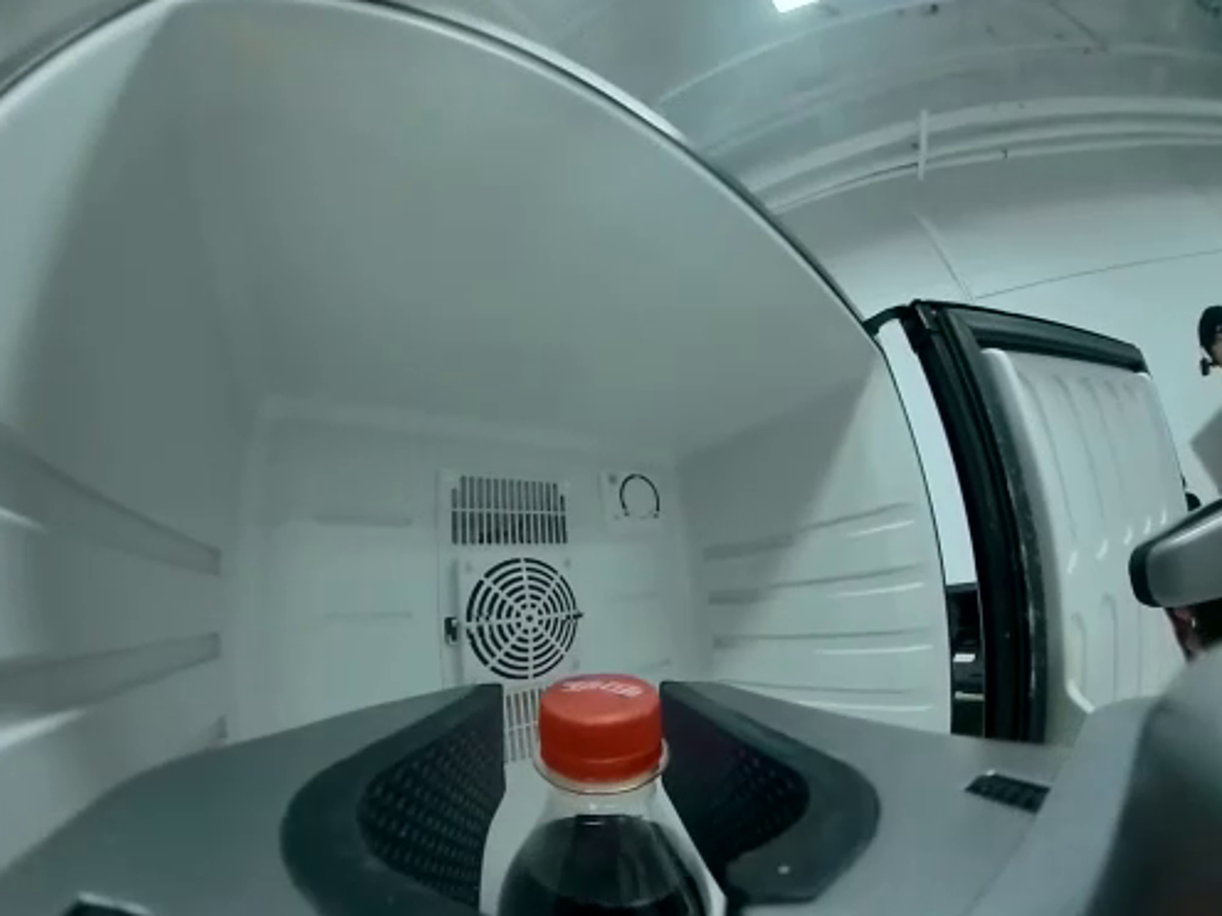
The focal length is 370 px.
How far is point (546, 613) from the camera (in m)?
0.25
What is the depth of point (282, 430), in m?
0.18
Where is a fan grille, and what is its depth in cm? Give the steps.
Location: (519, 618)
Opposite edges: (522, 559), (522, 680)
Size in pixels = 680 − 559 = 121 px
True size ≈ 8.3 cm
Distance from the camera = focal length × true size / size in pixels = 370 × 8.3 / 121 = 25.4 cm
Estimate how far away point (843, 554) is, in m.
0.23
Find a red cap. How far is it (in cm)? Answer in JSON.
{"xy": [596, 744], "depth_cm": 7.9}
